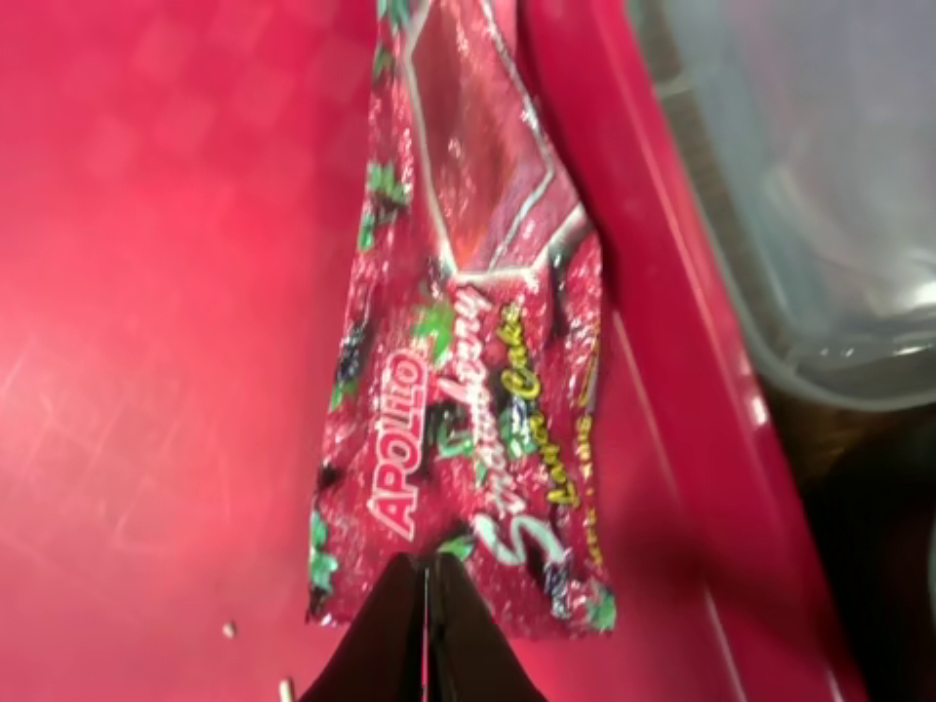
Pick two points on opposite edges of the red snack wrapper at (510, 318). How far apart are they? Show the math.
Real size: about 4.7 cm
Endpoints: (346, 318), (599, 318)
Size in pixels = 599 - 346 = 253 px
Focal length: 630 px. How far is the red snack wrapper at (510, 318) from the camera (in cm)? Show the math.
Distance = focal length * real size / size in pixels = 630 * 4.7 / 253 = 11.7 cm
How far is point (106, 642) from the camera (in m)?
0.126
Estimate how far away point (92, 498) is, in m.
0.129
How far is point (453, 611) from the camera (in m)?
0.072
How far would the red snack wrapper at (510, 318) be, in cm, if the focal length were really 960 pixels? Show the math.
Distance = focal length * real size / size in pixels = 960 * 4.7 / 253 = 17.8 cm
